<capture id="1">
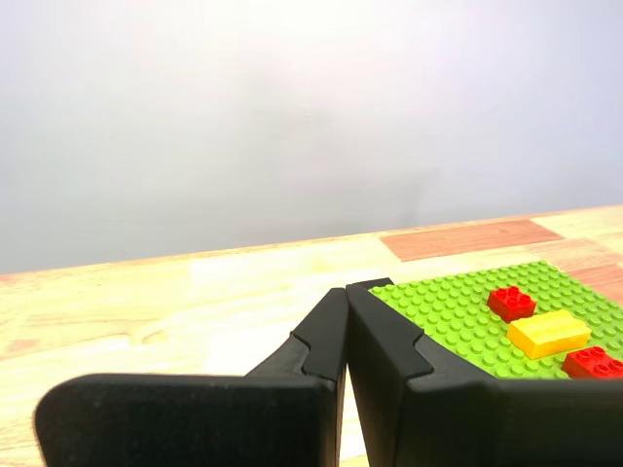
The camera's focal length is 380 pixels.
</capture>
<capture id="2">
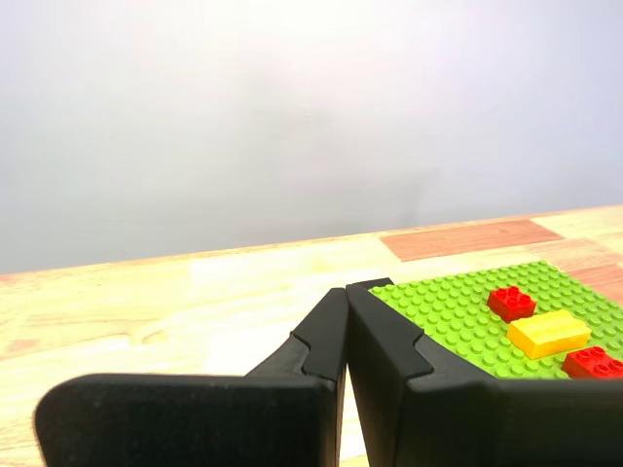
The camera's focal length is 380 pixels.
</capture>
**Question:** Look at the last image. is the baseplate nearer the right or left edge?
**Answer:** Right

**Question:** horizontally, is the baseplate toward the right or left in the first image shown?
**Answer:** Right

